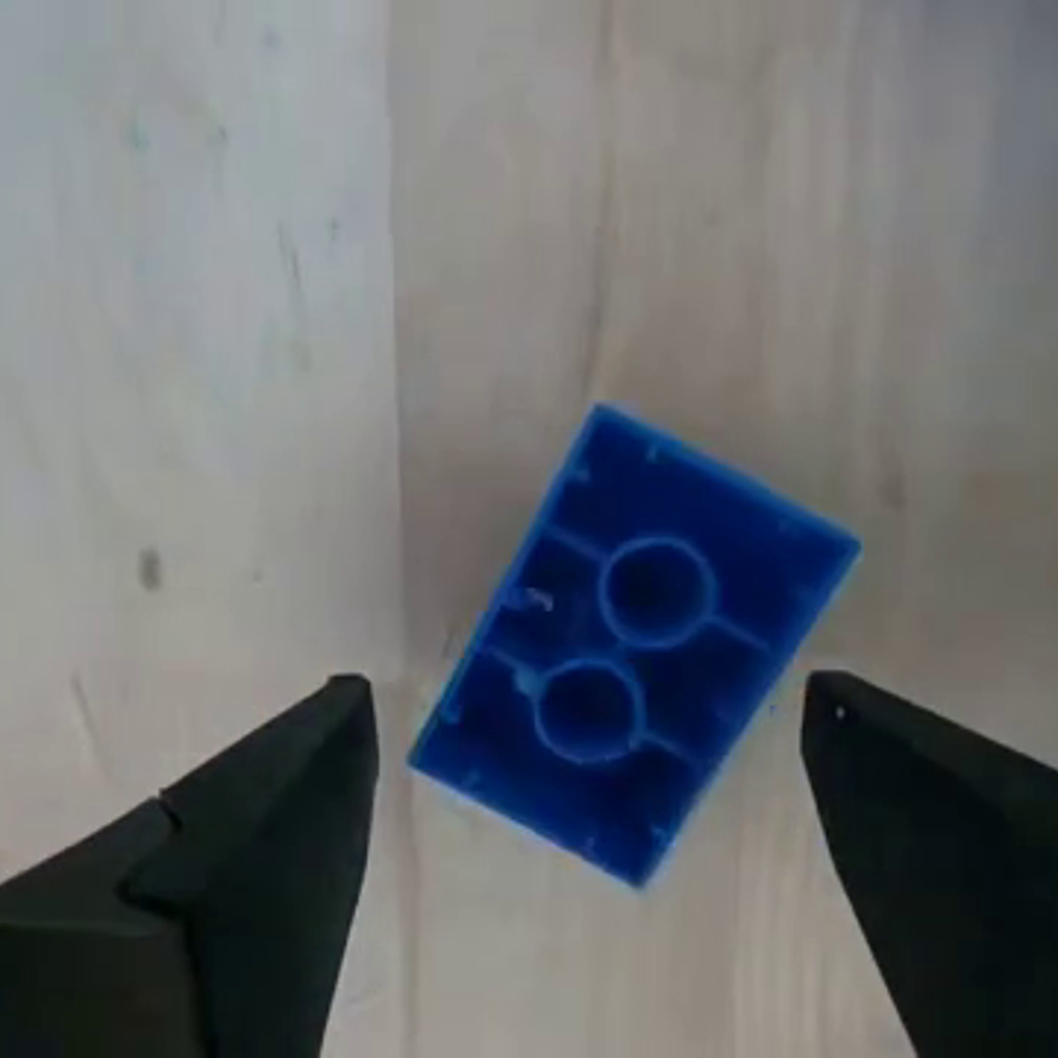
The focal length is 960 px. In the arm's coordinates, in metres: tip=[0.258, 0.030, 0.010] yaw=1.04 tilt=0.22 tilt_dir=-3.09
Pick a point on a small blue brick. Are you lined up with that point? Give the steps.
Small blue brick: at (633, 645)
Spot straight below the gripper: (584, 695)
Offset right in the image ≈ 0.005 m
Offset up in the image ≈ 0.007 m
Image right, in the arm's axes = (cos(yaw), sin(yaw)) = (cos(1.04), sin(1.04)) = (0.506, 0.862)
Image up, in the arm's axes = (-sin(yaw), cos(yaw)) = (-0.862, 0.506)
Move = offset right × image right + offset up × image up = 0.005 × (0.506, 0.862) + 0.007 × (-0.862, 0.506) = (-0.004, 0.008) m
Goal = tip + move = (0.258, 0.030) + (-0.004, 0.008) = (0.254, 0.038) m
Distance to move = √((-0.004)² + 0.008²) = 0.009 m
Lined up (within 0.02 m)? 0.009 < 0.02, so yes
